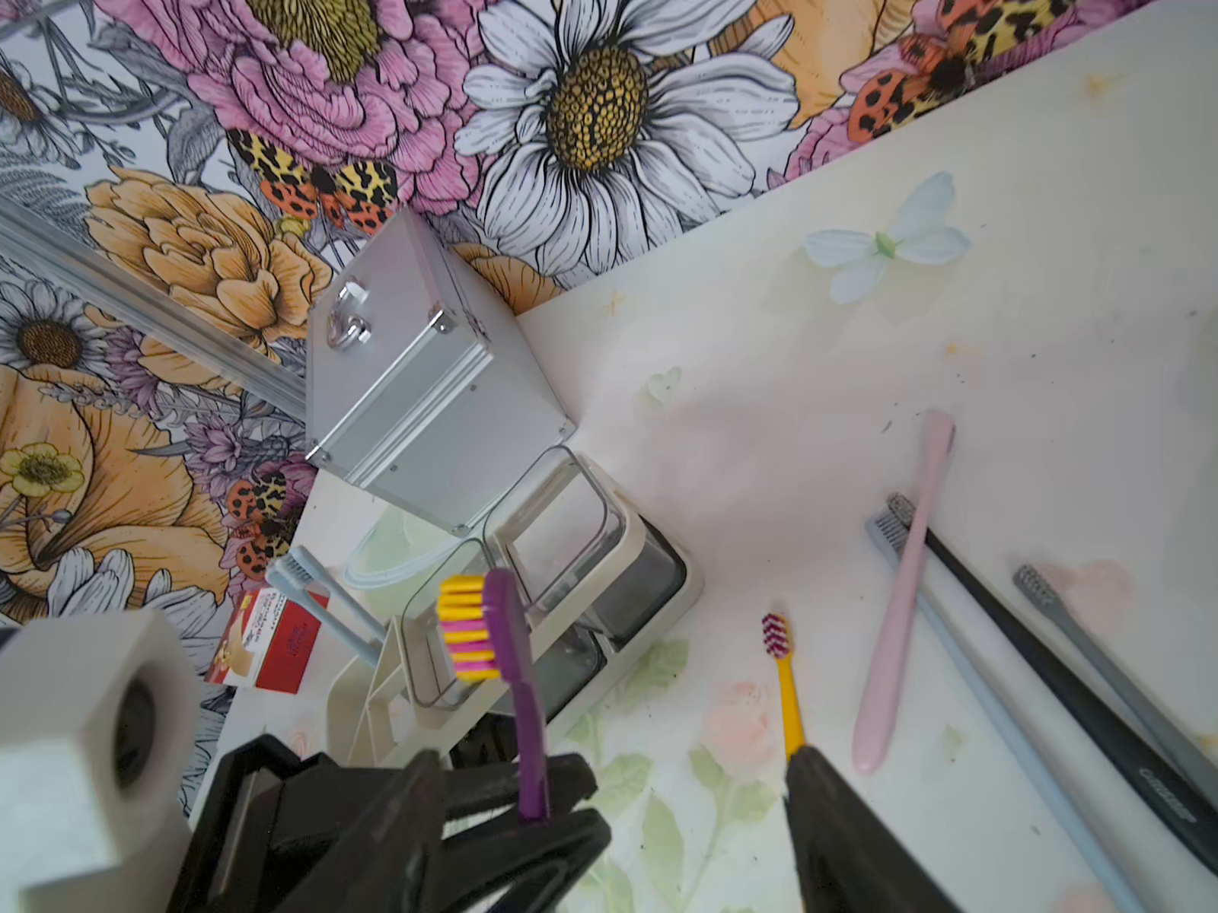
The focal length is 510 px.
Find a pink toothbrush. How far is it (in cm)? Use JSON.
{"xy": [888, 660], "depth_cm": 26.9}
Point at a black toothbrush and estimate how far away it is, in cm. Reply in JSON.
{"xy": [1152, 777], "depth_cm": 20.0}
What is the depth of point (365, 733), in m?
0.302
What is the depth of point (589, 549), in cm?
28.3
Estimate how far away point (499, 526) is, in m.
0.316
